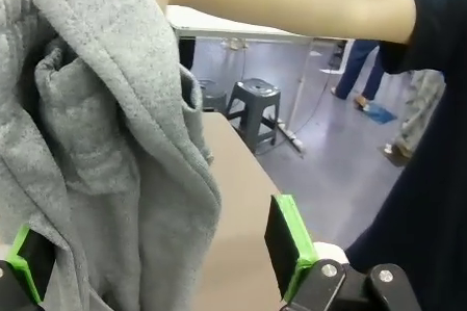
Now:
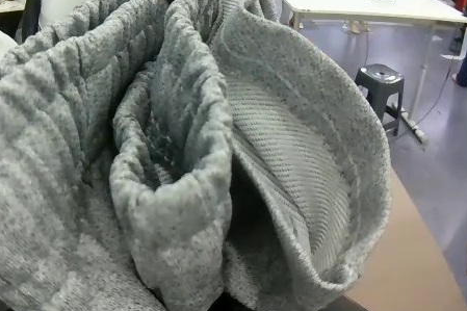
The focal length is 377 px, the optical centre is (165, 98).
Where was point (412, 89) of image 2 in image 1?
[289, 102]
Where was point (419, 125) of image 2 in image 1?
[297, 135]
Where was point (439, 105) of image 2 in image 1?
[316, 117]
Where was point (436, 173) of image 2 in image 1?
[315, 178]
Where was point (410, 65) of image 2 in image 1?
[287, 79]
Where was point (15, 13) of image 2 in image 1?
out of view
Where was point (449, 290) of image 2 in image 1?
hidden
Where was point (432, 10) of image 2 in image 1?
hidden
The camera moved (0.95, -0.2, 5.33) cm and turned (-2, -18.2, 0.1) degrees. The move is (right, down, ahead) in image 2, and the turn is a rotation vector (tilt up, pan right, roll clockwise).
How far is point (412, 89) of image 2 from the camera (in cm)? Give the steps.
In image 1: (289, 102)
Lens distortion: too large to triangulate
Depth by eye ≈ 262.1 cm
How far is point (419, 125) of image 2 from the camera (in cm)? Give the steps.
In image 1: (297, 135)
Lens distortion: too large to triangulate
Depth by eye ≈ 222.6 cm
